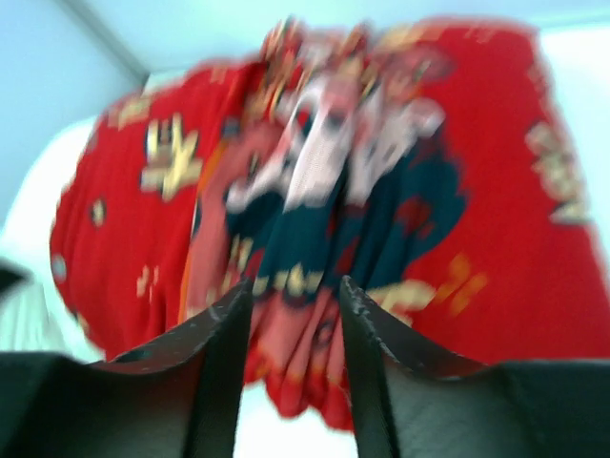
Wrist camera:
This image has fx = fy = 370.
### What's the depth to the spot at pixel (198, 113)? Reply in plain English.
The camera sees the spot at pixel (198, 113) at a depth of 11.9 inches.

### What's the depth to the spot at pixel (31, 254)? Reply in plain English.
The camera sees the spot at pixel (31, 254) at a depth of 14.4 inches.

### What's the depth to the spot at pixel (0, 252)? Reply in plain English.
The camera sees the spot at pixel (0, 252) at a depth of 13.7 inches.

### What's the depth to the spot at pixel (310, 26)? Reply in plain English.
The camera sees the spot at pixel (310, 26) at a depth of 25.7 inches.

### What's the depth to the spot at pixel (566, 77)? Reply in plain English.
The camera sees the spot at pixel (566, 77) at a depth of 17.6 inches.

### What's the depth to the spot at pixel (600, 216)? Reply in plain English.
The camera sees the spot at pixel (600, 216) at a depth of 14.2 inches.

